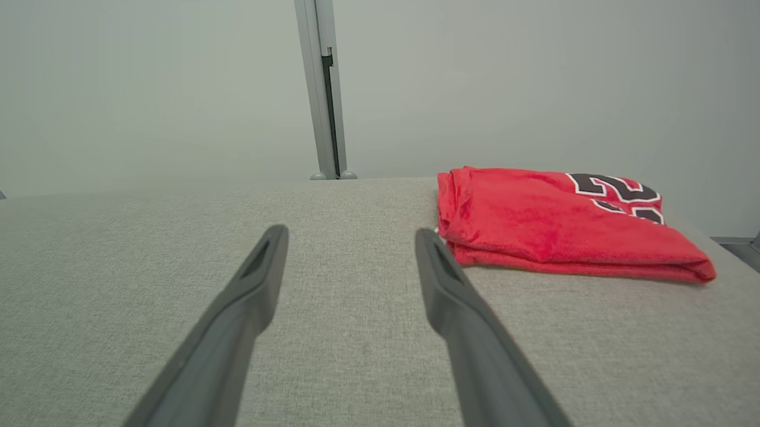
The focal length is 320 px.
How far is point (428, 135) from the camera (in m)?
0.670
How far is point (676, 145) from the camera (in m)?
0.616
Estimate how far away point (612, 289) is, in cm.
23.7
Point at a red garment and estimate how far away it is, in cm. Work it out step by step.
Location: (557, 223)
Endpoints: (439, 214), (676, 231)
Span in the image = sqrt((676 - 439)^2 + (231 - 214)^2) = 238 px
Actual span ≈ 19.5 cm
Depth = focal length * actual span / span in the image = 320 * 19.5 / 238 = 26.2 cm
